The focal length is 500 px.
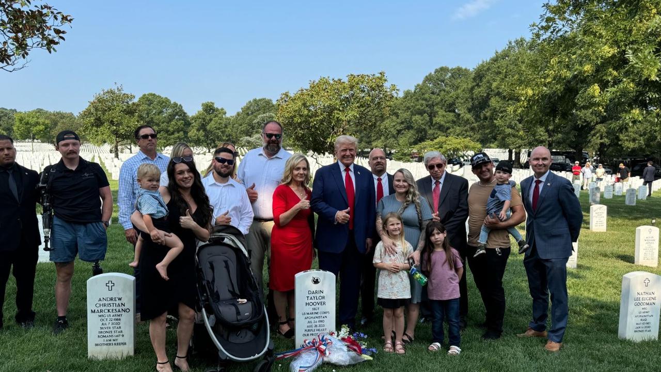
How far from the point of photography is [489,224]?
551 cm

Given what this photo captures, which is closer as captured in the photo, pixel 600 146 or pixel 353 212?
pixel 353 212

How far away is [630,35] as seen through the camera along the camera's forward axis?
1260 cm

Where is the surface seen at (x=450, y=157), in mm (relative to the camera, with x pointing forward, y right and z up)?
(49344, 11909, 2855)

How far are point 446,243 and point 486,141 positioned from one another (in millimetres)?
59429

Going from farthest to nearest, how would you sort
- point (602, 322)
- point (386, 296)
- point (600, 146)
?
point (600, 146) > point (602, 322) > point (386, 296)

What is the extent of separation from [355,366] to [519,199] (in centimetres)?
256

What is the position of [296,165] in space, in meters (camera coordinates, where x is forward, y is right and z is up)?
(5.23, -0.36, 0.22)

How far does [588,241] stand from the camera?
1245cm

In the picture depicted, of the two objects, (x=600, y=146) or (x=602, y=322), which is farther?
(x=600, y=146)

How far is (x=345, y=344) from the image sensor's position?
492 centimetres

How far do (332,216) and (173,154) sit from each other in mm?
1750

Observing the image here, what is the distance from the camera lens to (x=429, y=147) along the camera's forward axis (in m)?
51.6

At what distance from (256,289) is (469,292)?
13.5 ft

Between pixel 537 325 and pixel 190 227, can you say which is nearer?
pixel 190 227

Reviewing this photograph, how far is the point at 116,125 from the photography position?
134 ft

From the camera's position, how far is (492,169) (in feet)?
19.2

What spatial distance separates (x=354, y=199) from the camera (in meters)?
5.55

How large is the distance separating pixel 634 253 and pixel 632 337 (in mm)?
6323

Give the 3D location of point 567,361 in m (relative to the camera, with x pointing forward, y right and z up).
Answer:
(4.89, 2.34, -1.74)

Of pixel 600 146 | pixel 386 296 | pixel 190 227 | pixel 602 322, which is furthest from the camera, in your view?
pixel 600 146

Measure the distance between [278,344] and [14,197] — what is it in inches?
130

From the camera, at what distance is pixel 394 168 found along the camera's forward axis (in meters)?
29.0
